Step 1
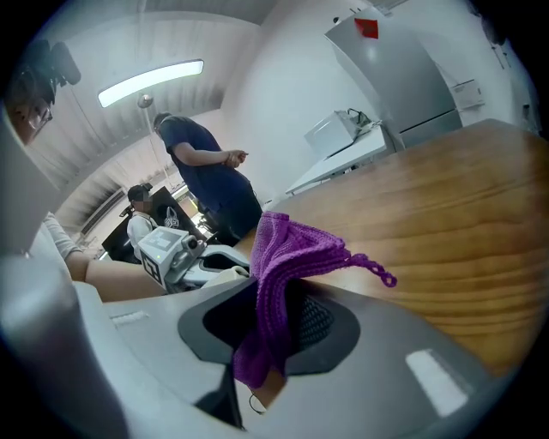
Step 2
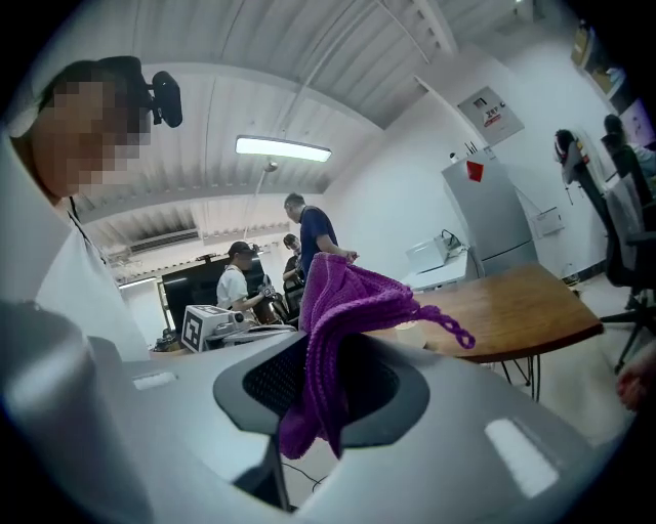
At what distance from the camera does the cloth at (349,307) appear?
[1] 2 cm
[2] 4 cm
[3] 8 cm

[3] 8 cm

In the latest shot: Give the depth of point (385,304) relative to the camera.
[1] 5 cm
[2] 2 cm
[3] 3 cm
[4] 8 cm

[4] 8 cm

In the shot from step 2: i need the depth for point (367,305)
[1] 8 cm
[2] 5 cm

[1] 8 cm

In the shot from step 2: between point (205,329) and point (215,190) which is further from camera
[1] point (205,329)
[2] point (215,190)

[2] point (215,190)

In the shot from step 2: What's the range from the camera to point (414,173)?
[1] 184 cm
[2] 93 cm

[1] 184 cm

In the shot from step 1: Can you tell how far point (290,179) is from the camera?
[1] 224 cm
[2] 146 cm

[1] 224 cm

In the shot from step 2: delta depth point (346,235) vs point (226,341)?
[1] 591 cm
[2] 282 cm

[2] 282 cm

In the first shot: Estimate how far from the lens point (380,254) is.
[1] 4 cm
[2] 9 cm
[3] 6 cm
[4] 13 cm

[4] 13 cm

